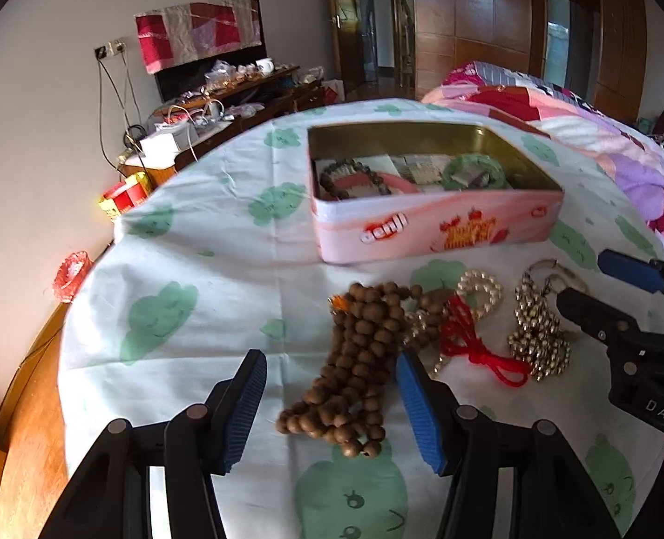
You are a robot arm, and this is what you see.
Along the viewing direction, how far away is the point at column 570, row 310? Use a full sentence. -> Looking through the camera, the point at column 570, row 310 is about 11.4 cm away.
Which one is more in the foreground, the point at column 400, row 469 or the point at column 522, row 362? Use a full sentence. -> Comparing the point at column 400, row 469 with the point at column 522, row 362, the nearer to the camera is the point at column 400, row 469.
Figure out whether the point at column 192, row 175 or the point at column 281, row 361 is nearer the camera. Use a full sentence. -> Between the point at column 281, row 361 and the point at column 192, row 175, the lens is nearest to the point at column 281, row 361.
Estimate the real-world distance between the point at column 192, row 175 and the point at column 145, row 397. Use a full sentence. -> The real-world distance between the point at column 192, row 175 and the point at column 145, row 397 is approximately 25.8 cm.
